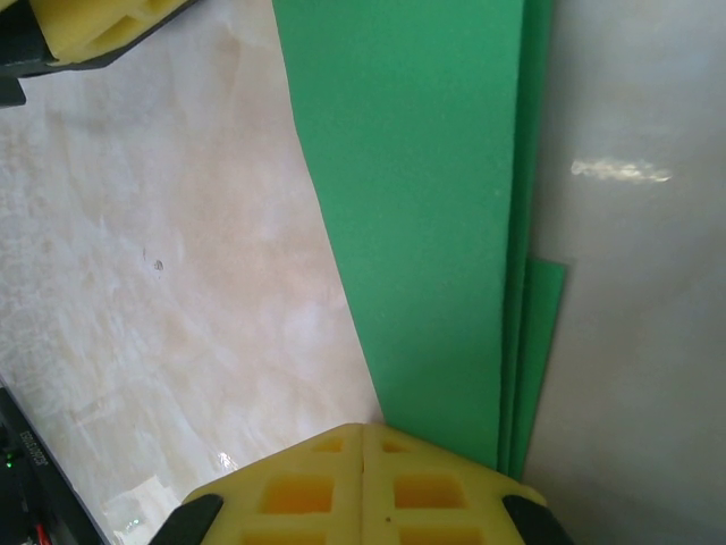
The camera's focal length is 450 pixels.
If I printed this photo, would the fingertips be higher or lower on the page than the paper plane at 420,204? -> lower
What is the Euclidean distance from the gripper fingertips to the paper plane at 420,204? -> ~2.1 in
